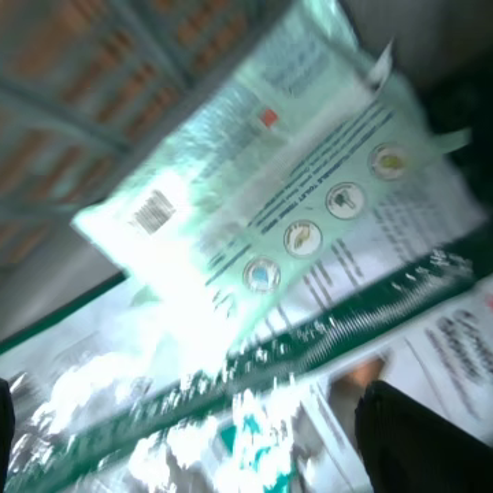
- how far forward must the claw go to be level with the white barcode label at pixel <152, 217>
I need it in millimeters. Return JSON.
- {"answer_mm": 95}
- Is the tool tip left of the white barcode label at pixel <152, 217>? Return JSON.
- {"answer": false}
